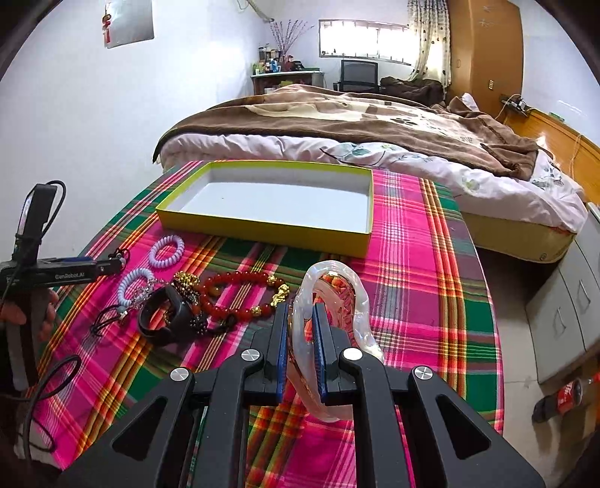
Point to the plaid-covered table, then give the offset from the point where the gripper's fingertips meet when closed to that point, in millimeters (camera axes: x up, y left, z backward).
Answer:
(431, 262), offset (25, -147, -98)

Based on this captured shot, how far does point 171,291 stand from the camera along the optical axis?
0.186m

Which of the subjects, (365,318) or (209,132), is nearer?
(365,318)

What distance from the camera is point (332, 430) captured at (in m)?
0.124

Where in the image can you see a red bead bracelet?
(240, 296)

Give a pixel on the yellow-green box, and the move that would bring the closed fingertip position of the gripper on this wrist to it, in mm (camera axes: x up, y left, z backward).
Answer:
[262,228], offset (61, 39, -112)

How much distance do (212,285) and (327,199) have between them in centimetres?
19.2

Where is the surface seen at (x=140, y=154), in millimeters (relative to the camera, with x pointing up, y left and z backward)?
(663, 1069, -1191)

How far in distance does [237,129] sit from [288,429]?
85.8cm

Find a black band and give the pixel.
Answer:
(164, 318)

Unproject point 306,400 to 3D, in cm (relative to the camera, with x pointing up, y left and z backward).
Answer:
(-7.9, -0.5, -10.5)

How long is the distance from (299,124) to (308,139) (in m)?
0.182

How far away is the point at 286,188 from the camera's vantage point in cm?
34.3

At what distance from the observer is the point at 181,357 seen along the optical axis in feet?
0.541

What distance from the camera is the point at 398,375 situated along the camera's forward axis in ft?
0.216

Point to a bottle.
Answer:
[569, 393]

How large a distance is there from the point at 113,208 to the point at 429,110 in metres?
2.418

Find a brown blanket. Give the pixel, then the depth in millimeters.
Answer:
[356, 120], 852 millimeters

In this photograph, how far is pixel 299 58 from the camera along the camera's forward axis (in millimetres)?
2082

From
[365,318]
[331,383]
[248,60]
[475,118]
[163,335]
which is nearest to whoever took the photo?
[331,383]

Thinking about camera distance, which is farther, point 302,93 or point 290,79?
point 290,79

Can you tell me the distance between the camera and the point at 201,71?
1389 mm

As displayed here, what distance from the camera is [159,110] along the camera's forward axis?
1196mm
